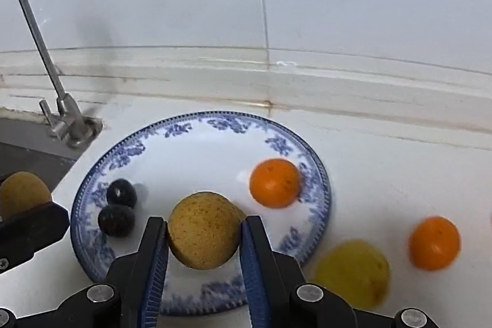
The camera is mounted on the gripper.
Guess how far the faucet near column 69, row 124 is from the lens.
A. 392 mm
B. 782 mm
A.

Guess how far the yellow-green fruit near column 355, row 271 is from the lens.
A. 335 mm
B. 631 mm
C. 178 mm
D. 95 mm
C.

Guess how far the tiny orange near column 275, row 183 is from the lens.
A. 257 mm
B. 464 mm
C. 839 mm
A.

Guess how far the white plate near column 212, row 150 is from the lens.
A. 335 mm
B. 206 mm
A.

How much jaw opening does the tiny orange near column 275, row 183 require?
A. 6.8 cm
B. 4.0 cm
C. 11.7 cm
B.

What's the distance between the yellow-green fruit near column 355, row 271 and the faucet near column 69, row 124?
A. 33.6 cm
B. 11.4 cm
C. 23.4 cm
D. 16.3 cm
A.

